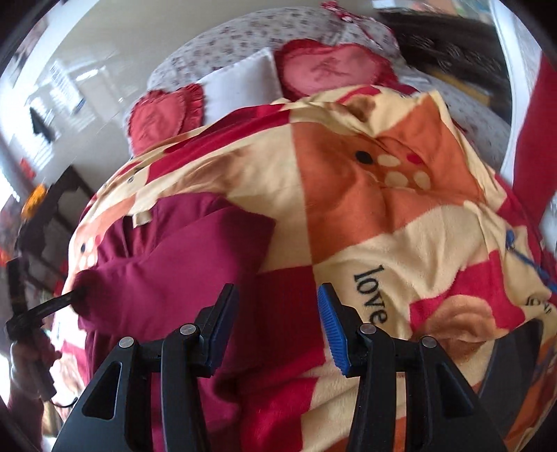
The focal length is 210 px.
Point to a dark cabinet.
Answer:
[38, 230]

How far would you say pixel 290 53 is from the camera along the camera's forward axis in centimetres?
59.0

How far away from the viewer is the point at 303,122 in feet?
1.05

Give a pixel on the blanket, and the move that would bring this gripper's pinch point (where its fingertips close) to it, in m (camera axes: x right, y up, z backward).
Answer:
[400,216], offset (0.123, 0.055, -0.065)

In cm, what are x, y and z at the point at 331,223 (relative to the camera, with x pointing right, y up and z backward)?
(5.5, 1.1, -21.8)

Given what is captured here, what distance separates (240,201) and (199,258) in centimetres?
8.3

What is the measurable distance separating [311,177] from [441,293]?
0.607 ft

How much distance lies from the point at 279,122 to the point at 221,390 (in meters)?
0.38

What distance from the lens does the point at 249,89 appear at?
1.943 feet

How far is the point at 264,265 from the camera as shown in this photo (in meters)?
0.21

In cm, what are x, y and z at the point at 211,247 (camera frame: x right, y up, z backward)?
(-6.6, -1.3, -20.1)

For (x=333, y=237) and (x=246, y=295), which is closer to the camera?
(x=246, y=295)

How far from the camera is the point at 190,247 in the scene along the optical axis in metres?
0.21

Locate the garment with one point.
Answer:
(167,264)

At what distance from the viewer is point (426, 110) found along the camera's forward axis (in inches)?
9.70

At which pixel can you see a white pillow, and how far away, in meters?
(243, 87), 0.588 meters

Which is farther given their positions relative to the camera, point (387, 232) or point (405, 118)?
point (405, 118)

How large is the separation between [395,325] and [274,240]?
0.15 meters

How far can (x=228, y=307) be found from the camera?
0.09 m

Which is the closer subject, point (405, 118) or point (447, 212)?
point (447, 212)

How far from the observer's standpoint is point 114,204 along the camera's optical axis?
0.38m
